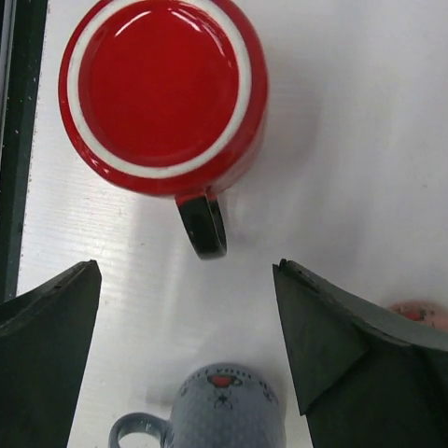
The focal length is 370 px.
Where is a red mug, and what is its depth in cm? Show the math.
Position in the image: (162, 84)
Opposite edges: (65, 129), (262, 129)
Apparent size = 262 − 65 = 197 px
Real size ≈ 7.6 cm
Distance = focal length × real size ÷ apparent size = 370 × 7.6 ÷ 197 = 14.3 cm
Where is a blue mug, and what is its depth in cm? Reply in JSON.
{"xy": [224, 408], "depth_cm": 18.8}
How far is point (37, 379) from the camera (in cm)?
9.2
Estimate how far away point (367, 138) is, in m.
0.204
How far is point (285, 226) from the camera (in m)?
0.215
